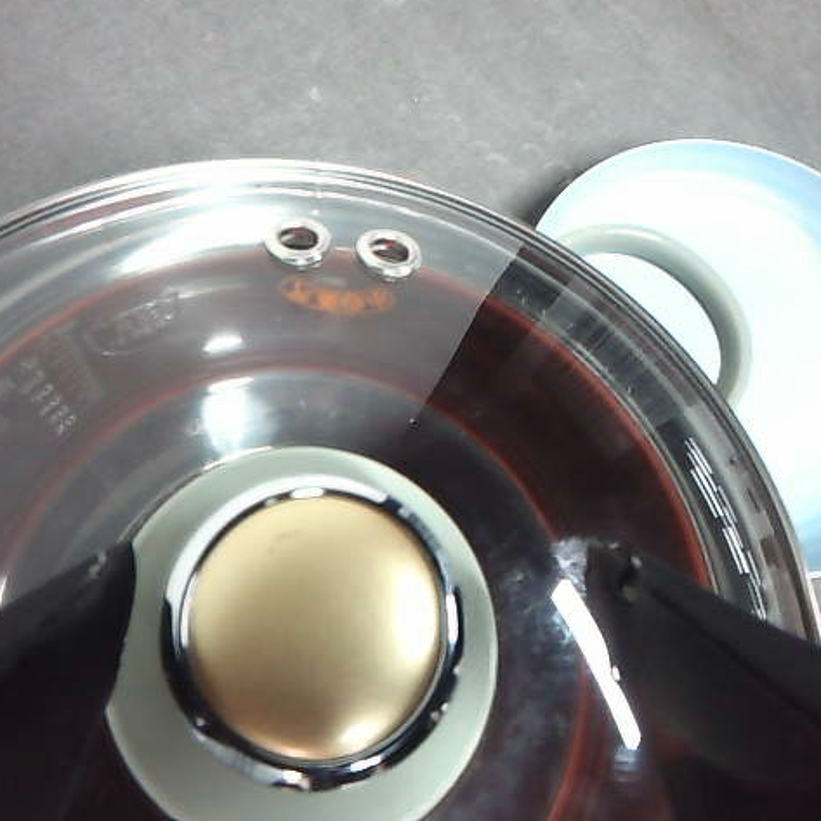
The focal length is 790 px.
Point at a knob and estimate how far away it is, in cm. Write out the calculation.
Pixel: (316, 629)
Opposite edges: (221, 721), (410, 532)
Span in the image = √((410 − 221)² + (721 − 532)²) = 267 px
Real span ≈ 3.9 cm
Distance = focal length × real span ÷ span in the image = 790 × 3.9 ÷ 267 = 11.5 cm
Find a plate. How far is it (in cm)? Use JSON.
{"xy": [766, 335], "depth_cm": 36.5}
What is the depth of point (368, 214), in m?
0.188
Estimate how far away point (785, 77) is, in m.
0.417
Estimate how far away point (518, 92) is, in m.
0.396
